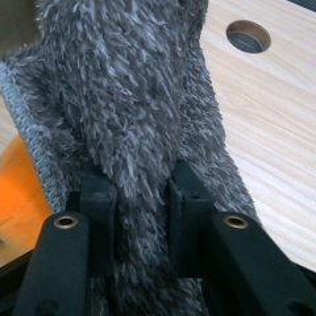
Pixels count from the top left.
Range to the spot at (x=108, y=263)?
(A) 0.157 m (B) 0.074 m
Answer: B
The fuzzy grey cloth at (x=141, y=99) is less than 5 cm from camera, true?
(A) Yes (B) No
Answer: B
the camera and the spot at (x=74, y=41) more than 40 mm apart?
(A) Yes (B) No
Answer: A
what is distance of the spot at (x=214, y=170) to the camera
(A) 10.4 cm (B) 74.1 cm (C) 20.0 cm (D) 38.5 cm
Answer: A
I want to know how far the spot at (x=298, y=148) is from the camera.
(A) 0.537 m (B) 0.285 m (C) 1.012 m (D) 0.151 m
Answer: B
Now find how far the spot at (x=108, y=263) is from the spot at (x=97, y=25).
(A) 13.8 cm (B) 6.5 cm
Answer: B
